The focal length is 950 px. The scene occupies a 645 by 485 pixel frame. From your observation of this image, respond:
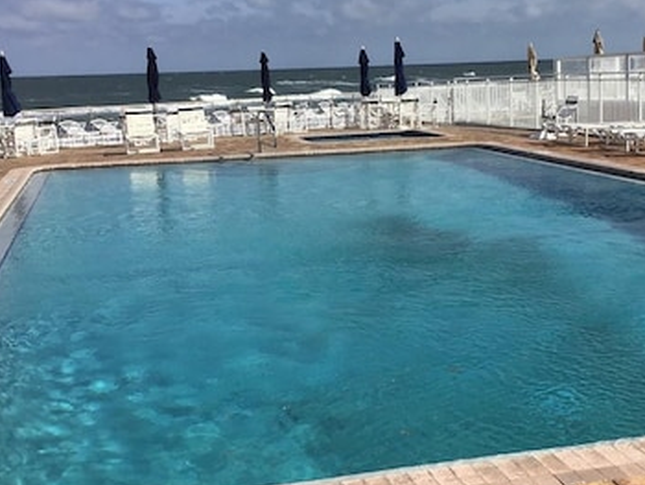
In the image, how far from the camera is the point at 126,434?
488 cm

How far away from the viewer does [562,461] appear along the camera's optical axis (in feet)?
11.5

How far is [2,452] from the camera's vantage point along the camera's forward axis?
183 inches

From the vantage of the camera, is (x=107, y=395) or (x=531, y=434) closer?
(x=531, y=434)

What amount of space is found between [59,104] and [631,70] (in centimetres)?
4954

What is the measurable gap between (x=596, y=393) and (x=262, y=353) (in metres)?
2.12

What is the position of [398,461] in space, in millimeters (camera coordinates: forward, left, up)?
(4266, -345, -987)

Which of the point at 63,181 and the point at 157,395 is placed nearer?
the point at 157,395

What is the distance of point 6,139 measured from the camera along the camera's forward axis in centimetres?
1904

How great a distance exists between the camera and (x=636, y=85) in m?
16.4

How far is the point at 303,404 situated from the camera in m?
5.13

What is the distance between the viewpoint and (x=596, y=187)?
11903mm

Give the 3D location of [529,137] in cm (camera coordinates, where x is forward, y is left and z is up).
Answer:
(1774, -392, 199)

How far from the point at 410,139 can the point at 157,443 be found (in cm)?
1422

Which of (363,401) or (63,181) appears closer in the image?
(363,401)

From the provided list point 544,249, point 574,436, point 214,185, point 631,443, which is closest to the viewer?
point 631,443

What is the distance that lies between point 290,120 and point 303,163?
20.5 feet

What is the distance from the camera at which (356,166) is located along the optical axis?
15.5 m

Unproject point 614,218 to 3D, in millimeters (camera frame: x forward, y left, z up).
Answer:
(9819, -3074, 253)

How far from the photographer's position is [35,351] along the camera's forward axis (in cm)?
624

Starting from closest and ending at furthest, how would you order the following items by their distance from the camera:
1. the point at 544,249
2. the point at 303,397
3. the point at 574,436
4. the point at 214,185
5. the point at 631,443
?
the point at 631,443, the point at 574,436, the point at 303,397, the point at 544,249, the point at 214,185

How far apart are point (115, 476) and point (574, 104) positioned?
15.2m

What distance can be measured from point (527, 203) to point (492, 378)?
619 cm
